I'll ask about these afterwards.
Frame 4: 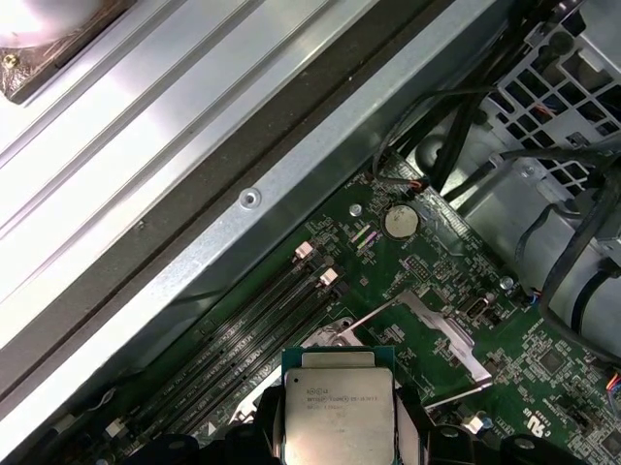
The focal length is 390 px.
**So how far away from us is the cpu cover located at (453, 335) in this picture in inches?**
approximately 8.9 in

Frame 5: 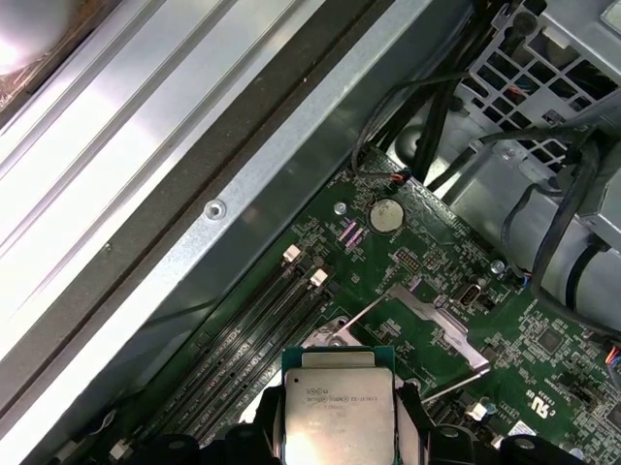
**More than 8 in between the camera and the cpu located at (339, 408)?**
no

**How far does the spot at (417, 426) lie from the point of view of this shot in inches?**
approximately 4.8 in

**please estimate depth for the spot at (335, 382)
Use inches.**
approximately 5.9 in

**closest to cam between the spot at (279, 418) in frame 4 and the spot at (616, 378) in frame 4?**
the spot at (279, 418) in frame 4

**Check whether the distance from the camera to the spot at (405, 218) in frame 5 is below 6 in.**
no

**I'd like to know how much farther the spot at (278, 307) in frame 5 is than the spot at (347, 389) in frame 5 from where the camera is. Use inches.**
approximately 3.2 in

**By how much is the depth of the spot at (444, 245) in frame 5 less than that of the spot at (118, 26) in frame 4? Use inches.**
1.4 in

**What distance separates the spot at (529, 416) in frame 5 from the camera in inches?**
approximately 8.8 in

